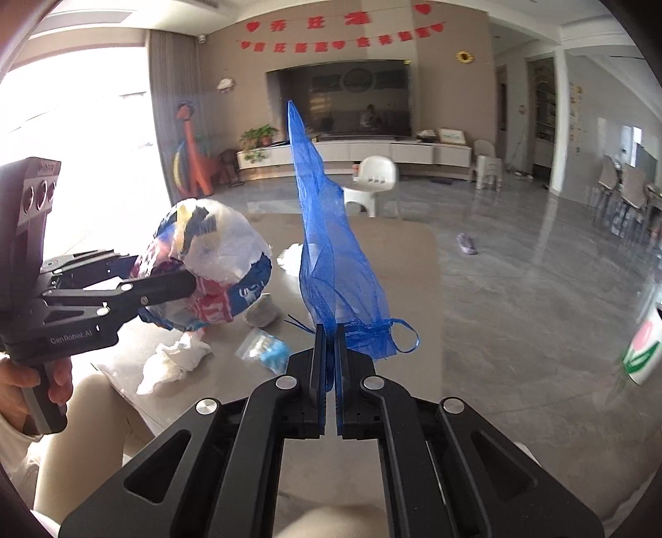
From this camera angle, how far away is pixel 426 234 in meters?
0.58

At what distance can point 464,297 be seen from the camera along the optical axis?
0.97 meters

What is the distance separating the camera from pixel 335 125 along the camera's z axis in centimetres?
244.2

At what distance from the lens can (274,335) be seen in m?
0.35

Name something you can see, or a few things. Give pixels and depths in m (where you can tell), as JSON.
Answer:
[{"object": "grey wad", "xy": [261, 313], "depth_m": 0.371}, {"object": "small clear packet", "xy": [265, 350]}, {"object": "blue mesh bag", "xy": [335, 257]}, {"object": "white crumpled tissue", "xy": [178, 360], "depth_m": 0.303}, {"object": "grey table", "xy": [420, 283], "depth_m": 0.427}]

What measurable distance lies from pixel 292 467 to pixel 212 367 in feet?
0.58

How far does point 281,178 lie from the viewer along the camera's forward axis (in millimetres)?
2906

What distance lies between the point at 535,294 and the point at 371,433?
1.29 m

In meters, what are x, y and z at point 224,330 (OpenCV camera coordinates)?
(-0.163, 0.091, 0.361)

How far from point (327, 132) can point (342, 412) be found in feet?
9.54

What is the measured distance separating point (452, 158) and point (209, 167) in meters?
2.81

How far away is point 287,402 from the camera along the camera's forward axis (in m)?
0.07

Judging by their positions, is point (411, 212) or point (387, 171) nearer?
point (387, 171)

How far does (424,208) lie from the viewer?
1.83 meters

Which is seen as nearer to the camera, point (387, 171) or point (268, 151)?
point (387, 171)

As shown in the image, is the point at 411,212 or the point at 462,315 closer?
the point at 462,315

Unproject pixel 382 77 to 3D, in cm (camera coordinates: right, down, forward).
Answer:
(54.7, -205.5, 204.6)

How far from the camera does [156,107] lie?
1773mm
